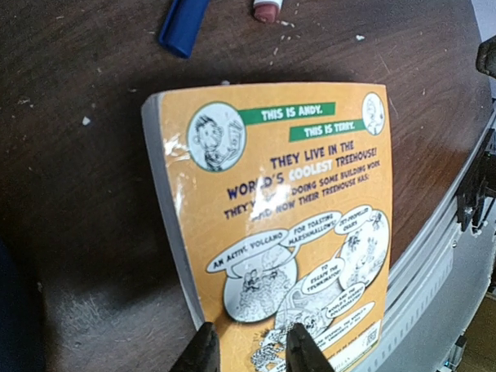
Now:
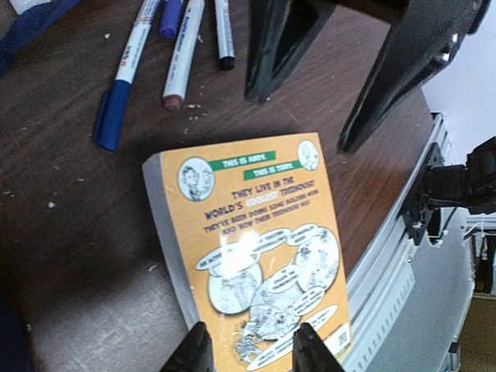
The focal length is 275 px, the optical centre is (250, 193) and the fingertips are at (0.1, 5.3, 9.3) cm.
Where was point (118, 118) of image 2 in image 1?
[197, 16]
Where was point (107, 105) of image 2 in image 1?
out of view
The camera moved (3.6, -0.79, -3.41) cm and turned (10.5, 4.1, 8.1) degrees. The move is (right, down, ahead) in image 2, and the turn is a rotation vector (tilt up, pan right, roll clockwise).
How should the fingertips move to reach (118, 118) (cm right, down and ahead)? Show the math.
Same point in image 1: (197, 16)
Lens distortion: too large to triangulate
Depth by eye ≈ 13.7 cm
Right of the camera ≈ -7.3 cm
Down from the camera ≈ -4.1 cm
Offset = (right, down, depth) - fingertips = (-7.3, -4.1, 13.7) - (0.1, 5.3, 9.3) = (-7.4, -9.4, 4.4) cm
Between the fingers? no
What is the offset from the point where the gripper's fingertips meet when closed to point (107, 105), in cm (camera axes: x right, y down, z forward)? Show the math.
Same point in image 1: out of view, so can't triangulate
Depth by eye ≈ 13.6 cm
Right of the camera ≈ -8.1 cm
Down from the camera ≈ -5.0 cm
Offset = (right, down, depth) - fingertips = (-8.1, -5.0, 13.6) - (0.1, 5.3, 9.3) = (-8.2, -10.3, 4.3) cm
Between the fingers? no
